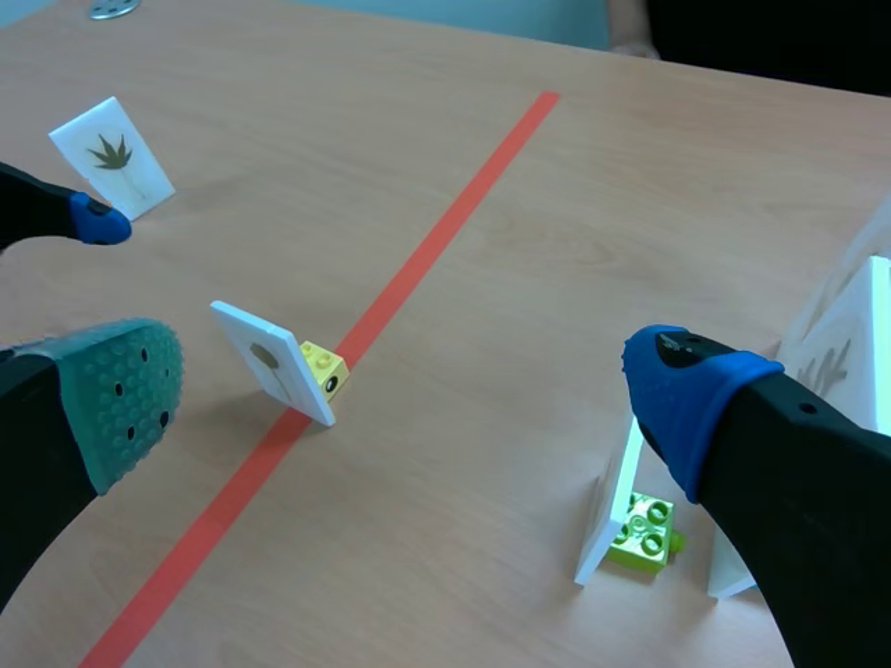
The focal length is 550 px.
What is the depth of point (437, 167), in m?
0.48
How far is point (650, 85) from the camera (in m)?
0.53
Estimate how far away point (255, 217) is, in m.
0.47
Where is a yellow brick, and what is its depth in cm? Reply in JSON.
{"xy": [329, 369], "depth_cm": 34.7}
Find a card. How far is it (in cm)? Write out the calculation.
Pixel: (100, 142)
Edges: (81, 114), (145, 212)
Size in the image = √((145 - 81)² + (212 - 114)²) = 117 px
Real size ≈ 9.2 cm
Distance = focal length × real size / size in the image = 550 × 9.2 / 117 = 43.2 cm
